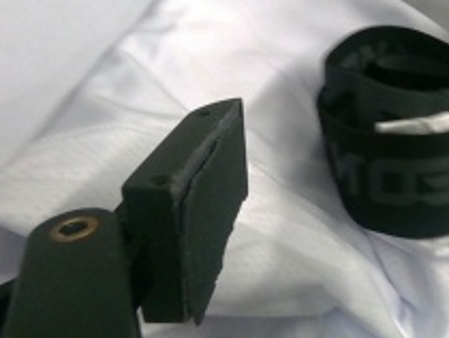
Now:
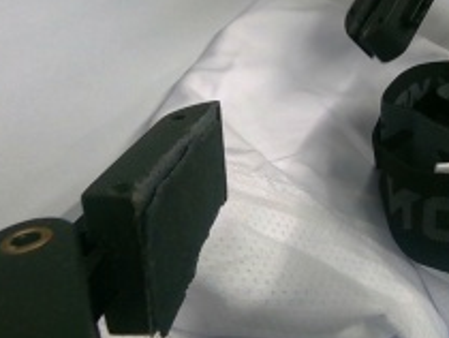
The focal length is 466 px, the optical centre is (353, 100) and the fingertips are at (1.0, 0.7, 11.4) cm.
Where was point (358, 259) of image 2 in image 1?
[300, 229]
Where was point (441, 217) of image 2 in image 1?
[388, 179]
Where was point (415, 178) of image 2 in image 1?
[359, 140]
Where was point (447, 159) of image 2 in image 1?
[390, 118]
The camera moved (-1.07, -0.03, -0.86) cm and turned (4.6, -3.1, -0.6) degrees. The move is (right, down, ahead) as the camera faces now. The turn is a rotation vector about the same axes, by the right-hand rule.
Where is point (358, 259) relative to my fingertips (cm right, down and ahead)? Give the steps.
Match in image 1: (300, 229)
Lens distortion: small
Without the rotation = (300, 229) rotated by (-4.6, 3.1, 0.6) degrees = (323, 269)
Disparity in x = 323 - 358 = -35 px
Pixels from centre = 323 - 353 = -30 px
Depth = (focal length * move right - pixels from centre * move ahead) / disparity = (466 * (-1.07) - (-30) * (-0.86)) / (-35) = (-498.62 - 25.8) / (-35) = -524.42 / (-35) = 15.0 cm
Right of the camera = (x - centre x) * depth / focal length = (358 - 353) * 15.0 / 466 = 0.2 cm
Down from the camera = (y - centre y) * depth / focal length = (259 - 100) * 15.0 / 466 = 5.1 cm
Offset = (right, down, depth) - fingertips = (0.2, 5.1, 15.0) - (1.0, 0.7, 11.4) = (-0.8, 4.4, 3.6) cm
If I closed now, would that point be between the fingertips? no
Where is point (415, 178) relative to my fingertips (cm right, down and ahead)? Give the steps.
Match in image 1: (359, 140)
Lens distortion: small
Without the rotation = (359, 140) rotated by (-4.6, 3.1, 0.6) degrees = (384, 178)
Disparity in x = 384 - 415 = -31 px
Pixels from centre = 384 - 353 = 31 px
Depth = (focal length * move right - pixels from centre * move ahead) / disparity = (466 * (-1.07) - 31 * (-0.86)) / (-31) = (-498.62 - (-26.66)) / (-31) = -471.96 / (-31) = 15.2 cm
Right of the camera = (x - centre x) * depth / focal length = (415 - 353) * 15.2 / 466 = 2.0 cm
Down from the camera = (y - centre y) * depth / focal length = (178 - 100) * 15.2 / 466 = 2.5 cm
Offset = (right, down, depth) - fingertips = (2.0, 2.5, 15.2) - (1.0, 0.7, 11.4) = (1.0, 1.8, 3.8) cm
If I closed now, would that point be between the fingertips? no
